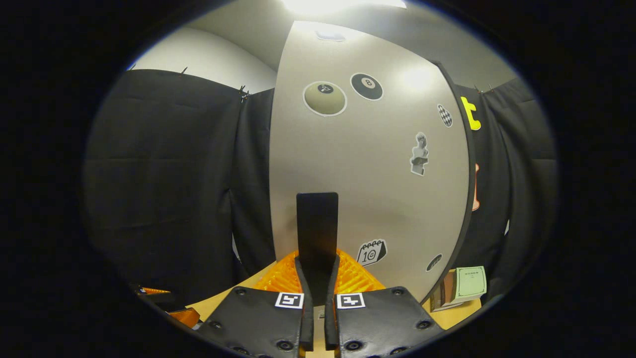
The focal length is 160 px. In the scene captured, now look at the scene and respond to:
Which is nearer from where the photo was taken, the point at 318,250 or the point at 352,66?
the point at 318,250

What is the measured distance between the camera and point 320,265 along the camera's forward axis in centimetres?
11.1

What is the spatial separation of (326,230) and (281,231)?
4.4cm

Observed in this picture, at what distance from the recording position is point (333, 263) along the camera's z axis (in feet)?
0.366

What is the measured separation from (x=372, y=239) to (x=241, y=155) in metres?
0.508

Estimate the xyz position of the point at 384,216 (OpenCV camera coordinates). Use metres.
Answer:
(0.068, 0.039, 0.151)

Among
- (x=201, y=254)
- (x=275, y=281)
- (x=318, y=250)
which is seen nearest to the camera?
(x=275, y=281)

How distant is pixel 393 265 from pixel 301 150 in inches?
7.28

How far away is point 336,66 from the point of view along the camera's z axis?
0.456 feet

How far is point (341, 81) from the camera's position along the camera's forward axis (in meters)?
0.139

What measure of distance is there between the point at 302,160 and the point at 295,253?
0.093m

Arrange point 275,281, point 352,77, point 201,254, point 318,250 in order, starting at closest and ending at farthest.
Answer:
point 275,281
point 318,250
point 352,77
point 201,254

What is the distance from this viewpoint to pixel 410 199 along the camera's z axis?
15.9 cm

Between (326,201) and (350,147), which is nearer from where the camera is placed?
(326,201)

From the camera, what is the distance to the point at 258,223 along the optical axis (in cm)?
50.6

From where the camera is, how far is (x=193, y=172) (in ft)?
1.234

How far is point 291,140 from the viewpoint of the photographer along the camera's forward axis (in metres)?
0.142

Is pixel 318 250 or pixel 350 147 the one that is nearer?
pixel 318 250

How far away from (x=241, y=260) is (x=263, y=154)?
496 millimetres

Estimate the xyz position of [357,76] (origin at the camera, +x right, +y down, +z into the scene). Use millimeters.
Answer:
(46, -140, 142)

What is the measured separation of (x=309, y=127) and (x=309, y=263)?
13.6cm

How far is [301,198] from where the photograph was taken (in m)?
0.113

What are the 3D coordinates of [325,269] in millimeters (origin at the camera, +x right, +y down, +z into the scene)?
(6, 80, 111)
